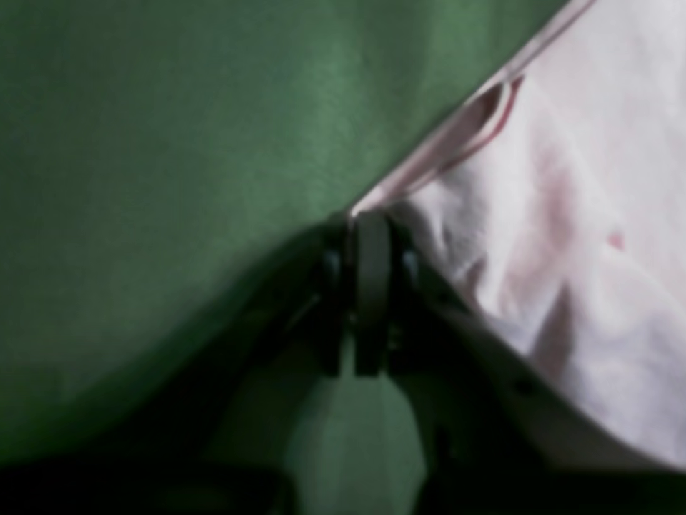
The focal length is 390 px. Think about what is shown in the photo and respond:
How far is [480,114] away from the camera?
0.124m

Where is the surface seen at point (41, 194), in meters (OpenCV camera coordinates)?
(-0.079, -0.016, 0.104)

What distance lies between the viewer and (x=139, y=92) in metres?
0.106

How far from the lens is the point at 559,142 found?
130 mm

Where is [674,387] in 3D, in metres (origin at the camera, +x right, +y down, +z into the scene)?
(0.131, 0.051, 0.146)

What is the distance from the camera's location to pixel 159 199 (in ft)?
0.358

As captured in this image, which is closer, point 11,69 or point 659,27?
point 11,69

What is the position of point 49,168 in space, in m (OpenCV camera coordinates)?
(-0.076, -0.023, 0.104)

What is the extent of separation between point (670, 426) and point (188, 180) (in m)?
0.200

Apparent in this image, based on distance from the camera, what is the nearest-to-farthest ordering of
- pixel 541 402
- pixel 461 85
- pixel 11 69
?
1. pixel 541 402
2. pixel 11 69
3. pixel 461 85

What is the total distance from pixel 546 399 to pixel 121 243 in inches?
4.24

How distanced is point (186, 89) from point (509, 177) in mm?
101

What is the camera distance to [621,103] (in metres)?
0.135

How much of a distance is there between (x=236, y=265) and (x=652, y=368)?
0.510 feet

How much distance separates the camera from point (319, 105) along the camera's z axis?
11.6 cm

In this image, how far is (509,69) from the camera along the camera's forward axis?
0.412ft

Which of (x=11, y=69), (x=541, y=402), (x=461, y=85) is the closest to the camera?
(x=541, y=402)

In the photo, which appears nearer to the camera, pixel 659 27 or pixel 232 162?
pixel 232 162

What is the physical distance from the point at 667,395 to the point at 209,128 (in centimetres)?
19.2

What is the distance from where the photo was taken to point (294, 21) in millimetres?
112

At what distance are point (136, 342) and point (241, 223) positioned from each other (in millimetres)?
44

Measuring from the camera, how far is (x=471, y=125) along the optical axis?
123 millimetres
